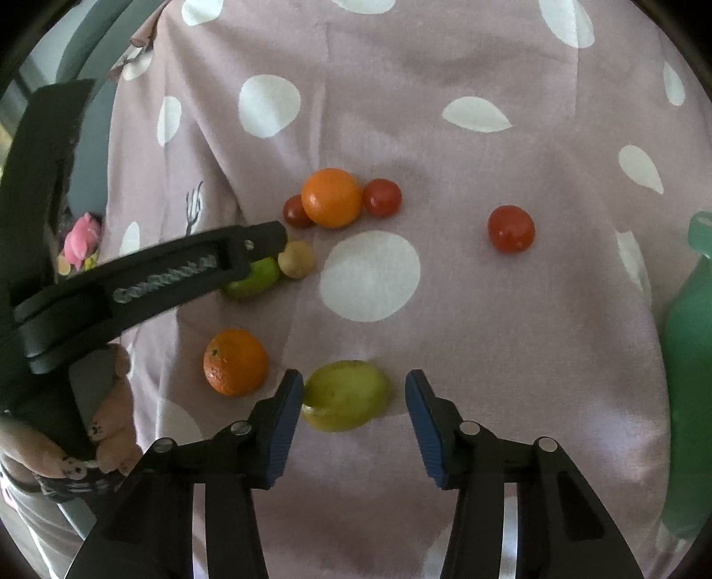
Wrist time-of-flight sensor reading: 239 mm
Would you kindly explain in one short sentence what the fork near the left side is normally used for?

It is normally used for picking up and eating food.

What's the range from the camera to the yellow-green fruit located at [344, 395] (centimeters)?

11.2

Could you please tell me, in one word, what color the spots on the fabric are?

White

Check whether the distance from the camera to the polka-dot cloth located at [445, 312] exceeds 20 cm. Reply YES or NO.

NO

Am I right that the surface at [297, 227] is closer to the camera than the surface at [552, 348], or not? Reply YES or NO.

NO

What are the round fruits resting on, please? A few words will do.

A pinkish, wrinkled cloth

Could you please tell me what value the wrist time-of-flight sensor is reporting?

239 mm

